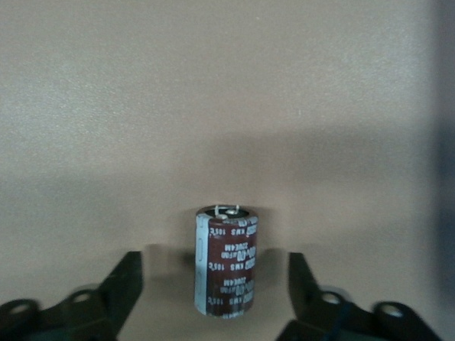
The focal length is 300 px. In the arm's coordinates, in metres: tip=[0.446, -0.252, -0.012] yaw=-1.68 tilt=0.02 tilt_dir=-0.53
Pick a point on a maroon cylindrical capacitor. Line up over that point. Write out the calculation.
Maroon cylindrical capacitor: at (226, 261)
Where the gripper would land: (214, 272)
Offset right in the image ~ 0.008 m
Offset up in the image ~ 0.020 m
Image right, in the arm's axes = (cos(yaw), sin(yaw)) = (cos(-1.68), sin(-1.68)) = (-0.109, -0.994)
Image up, in the arm's axes = (-sin(yaw), cos(yaw)) = (0.994, -0.109)
Move = offset right * image right + offset up * image up = 0.008 * (-0.109, -0.994) + 0.020 * (0.994, -0.109) = (0.019, -0.010) m
Goal = tip + move = (0.446, -0.252) + (0.019, -0.010) = (0.465, -0.262) m
Length of the move = sqrt(0.019**2 + (-0.010)**2) = 0.021 m
Lined up before the move (within 0.02 m)? 0.021 >= 0.02, so no
